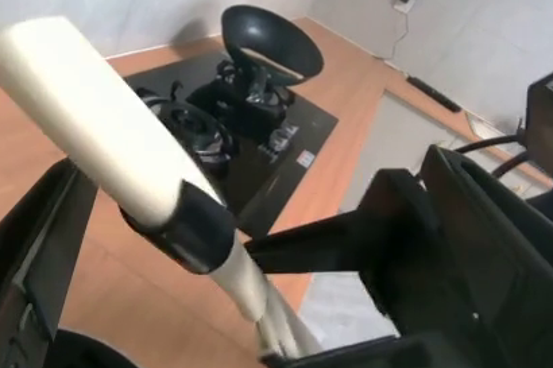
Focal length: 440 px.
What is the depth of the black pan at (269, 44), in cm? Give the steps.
Real size ≈ 28.5 cm
Edges: (221, 19), (320, 71)
Size in pixels = √((320 − 221)² + (71 − 19)²) = 112 px
Depth = focal length × real size / size in pixels = 440 × 28.5 / 112 = 112.0 cm
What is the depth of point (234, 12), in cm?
107.2
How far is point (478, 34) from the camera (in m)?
1.83
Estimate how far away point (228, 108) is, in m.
0.97
